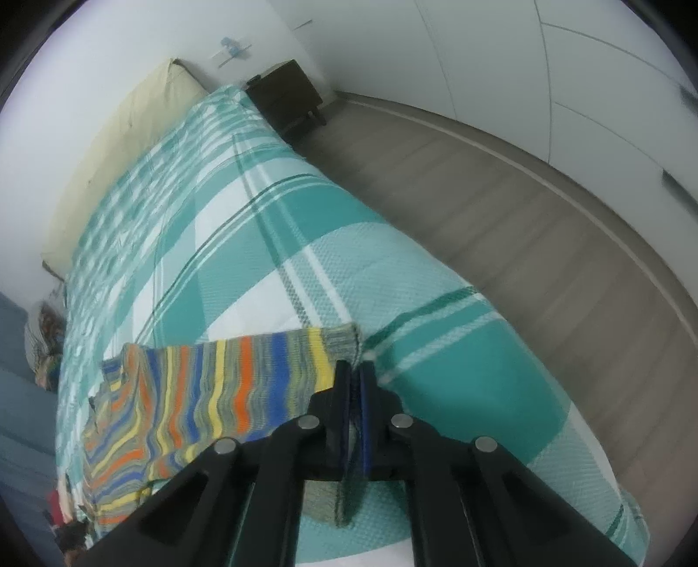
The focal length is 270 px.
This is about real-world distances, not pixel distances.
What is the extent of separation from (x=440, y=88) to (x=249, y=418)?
3.445ft

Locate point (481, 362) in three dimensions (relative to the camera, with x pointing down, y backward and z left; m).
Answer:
(0.030, -0.115, -0.061)

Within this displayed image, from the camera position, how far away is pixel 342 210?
190mm

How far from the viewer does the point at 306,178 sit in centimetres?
22.7

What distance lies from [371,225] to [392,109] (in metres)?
1.324

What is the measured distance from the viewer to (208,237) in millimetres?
240

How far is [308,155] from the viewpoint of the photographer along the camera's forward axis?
1177 millimetres

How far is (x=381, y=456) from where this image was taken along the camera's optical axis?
0.067 metres

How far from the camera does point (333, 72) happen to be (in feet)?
3.919

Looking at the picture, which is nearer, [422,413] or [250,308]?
[422,413]

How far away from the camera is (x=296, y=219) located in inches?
7.57

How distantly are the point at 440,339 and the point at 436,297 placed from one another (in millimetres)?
25

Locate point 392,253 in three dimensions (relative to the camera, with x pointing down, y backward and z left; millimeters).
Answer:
(-28, -159, -23)

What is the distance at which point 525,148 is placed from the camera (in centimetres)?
57.9

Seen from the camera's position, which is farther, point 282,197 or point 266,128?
point 266,128

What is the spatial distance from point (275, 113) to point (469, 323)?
1.483 m

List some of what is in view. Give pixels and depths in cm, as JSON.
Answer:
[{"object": "garment", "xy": [209, 392], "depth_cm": 16.3}, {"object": "blanket", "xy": [458, 371], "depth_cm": 11.5}, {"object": "dark nightstand", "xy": [286, 96], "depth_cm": 105.9}]

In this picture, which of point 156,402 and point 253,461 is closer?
point 253,461
